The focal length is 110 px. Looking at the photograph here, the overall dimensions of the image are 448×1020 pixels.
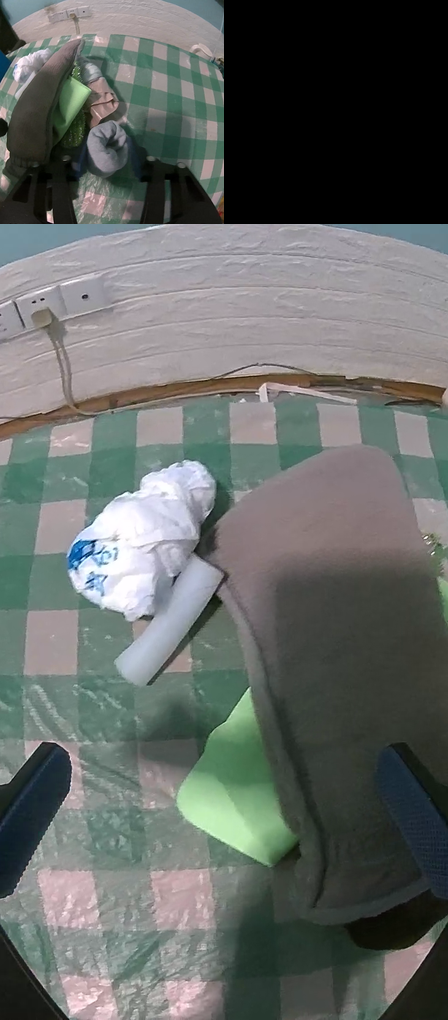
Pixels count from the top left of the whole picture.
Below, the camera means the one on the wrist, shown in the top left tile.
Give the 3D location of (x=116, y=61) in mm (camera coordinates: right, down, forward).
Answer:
(9, -89, 175)

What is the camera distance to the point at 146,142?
0.139m

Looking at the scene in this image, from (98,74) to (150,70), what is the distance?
0.322 ft

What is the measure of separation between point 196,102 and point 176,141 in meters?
0.087

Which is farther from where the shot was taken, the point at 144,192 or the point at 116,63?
the point at 116,63

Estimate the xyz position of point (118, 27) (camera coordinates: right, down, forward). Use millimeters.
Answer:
(50, -579, 564)

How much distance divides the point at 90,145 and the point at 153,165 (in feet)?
0.181

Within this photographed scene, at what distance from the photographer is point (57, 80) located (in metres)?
0.094

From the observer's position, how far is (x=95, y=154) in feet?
0.279

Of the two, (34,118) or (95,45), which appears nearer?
(34,118)

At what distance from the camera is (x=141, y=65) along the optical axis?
17.2 centimetres

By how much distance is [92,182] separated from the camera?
0.392 feet

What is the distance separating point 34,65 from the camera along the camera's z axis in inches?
5.60

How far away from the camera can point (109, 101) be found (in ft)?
0.420

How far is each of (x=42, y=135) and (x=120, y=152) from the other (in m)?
0.078

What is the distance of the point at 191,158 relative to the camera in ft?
0.401

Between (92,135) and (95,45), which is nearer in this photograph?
(92,135)
